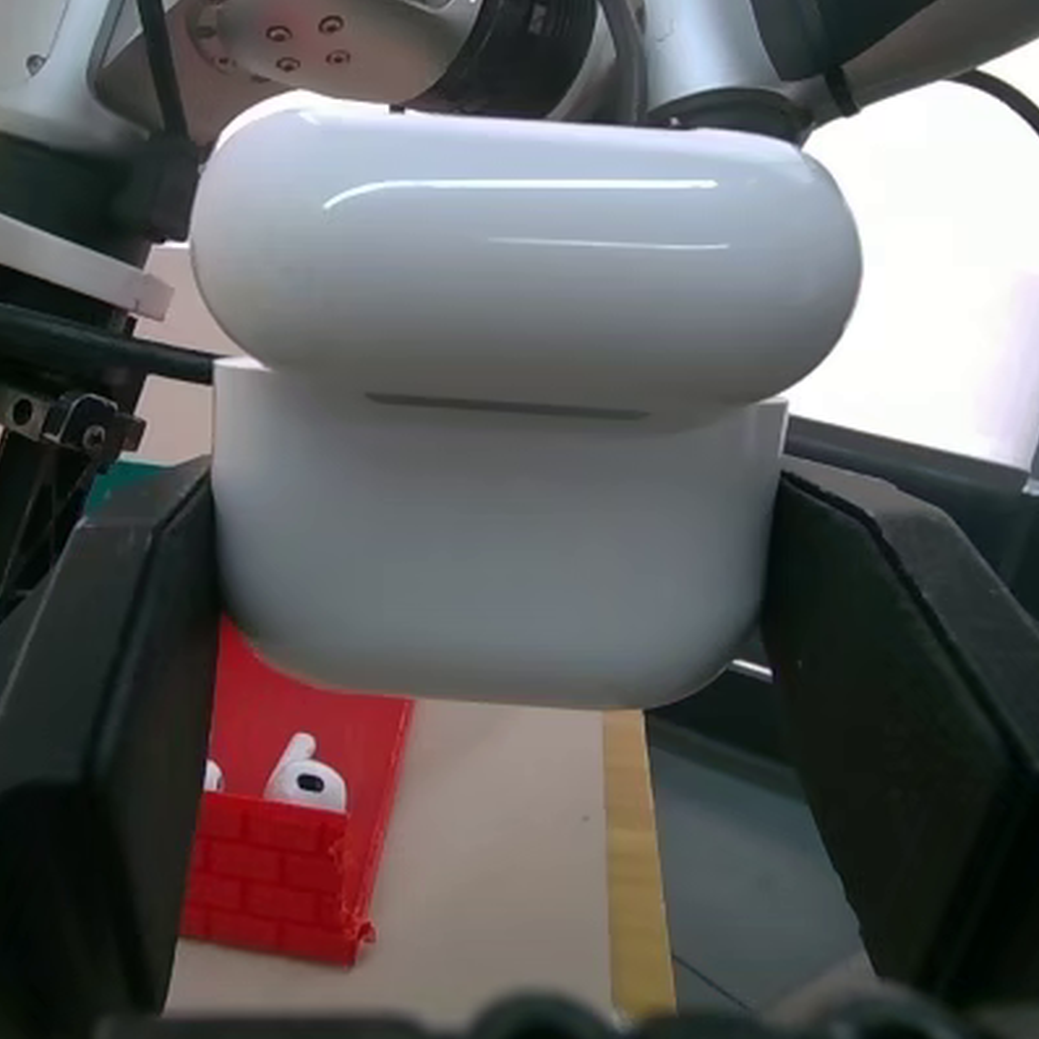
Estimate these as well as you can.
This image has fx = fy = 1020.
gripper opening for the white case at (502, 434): 5 centimetres.
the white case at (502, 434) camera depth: 8 centimetres.
